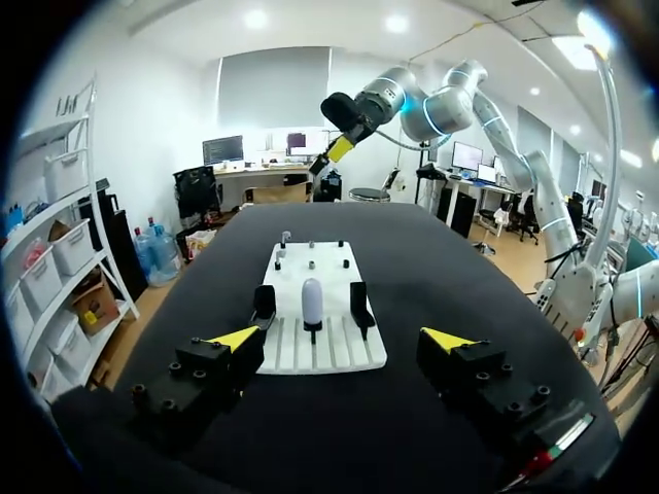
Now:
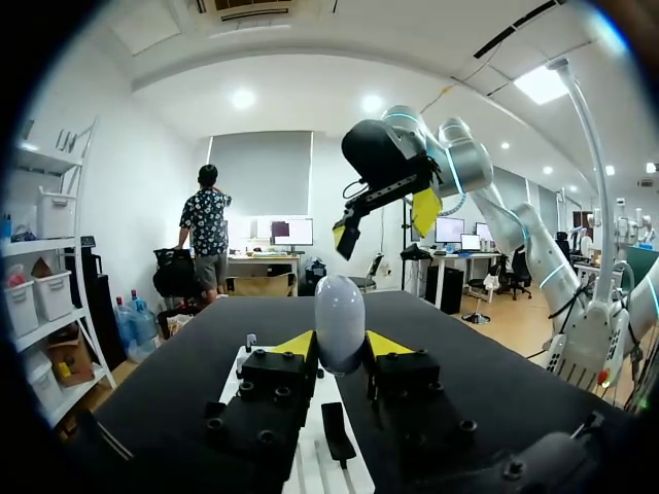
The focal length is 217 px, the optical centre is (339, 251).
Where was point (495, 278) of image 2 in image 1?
[506, 214]
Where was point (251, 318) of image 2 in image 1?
[278, 223]
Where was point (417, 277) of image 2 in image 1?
[431, 196]
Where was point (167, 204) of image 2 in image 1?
[178, 129]
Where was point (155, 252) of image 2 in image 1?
[175, 175]
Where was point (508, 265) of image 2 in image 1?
[520, 205]
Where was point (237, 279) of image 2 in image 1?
[256, 189]
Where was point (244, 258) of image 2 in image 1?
[260, 170]
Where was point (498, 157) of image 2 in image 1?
[527, 101]
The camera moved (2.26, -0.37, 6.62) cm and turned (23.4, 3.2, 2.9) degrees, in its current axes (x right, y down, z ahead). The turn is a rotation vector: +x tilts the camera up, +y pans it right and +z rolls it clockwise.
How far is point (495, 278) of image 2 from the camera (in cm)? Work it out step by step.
Match in image 1: (506, 214)
Lens distortion: too large to triangulate
Estimated depth: about 181.0 cm
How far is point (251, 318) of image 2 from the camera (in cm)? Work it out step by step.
Match in image 1: (278, 223)
Lens distortion: too large to triangulate
Estimated depth: about 50.2 cm
